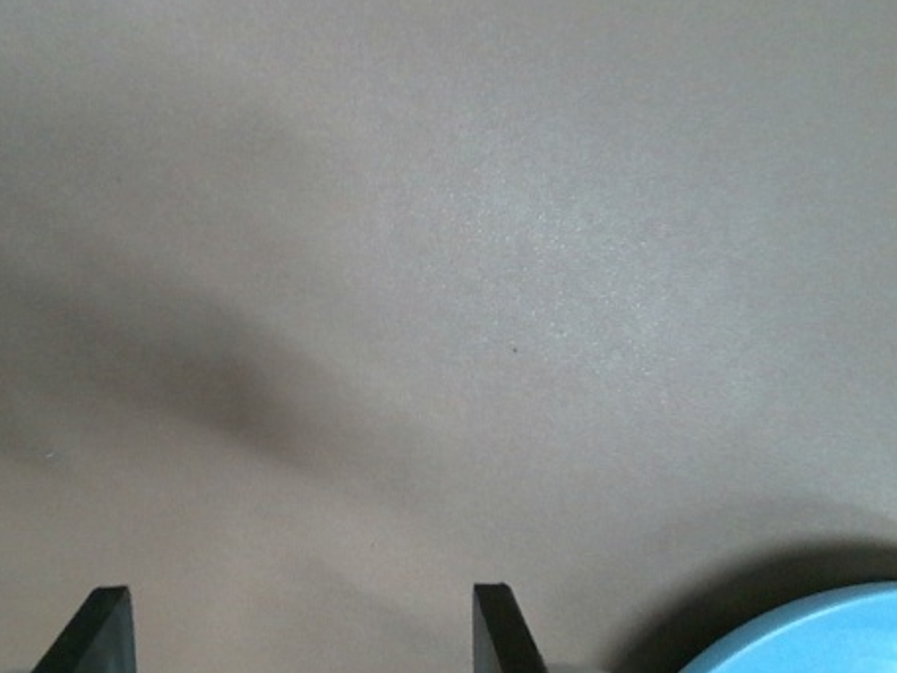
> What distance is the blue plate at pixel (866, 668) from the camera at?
25.5 centimetres
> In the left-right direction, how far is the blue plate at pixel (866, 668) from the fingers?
right 18.6 centimetres
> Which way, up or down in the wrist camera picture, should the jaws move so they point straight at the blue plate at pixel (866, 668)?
down
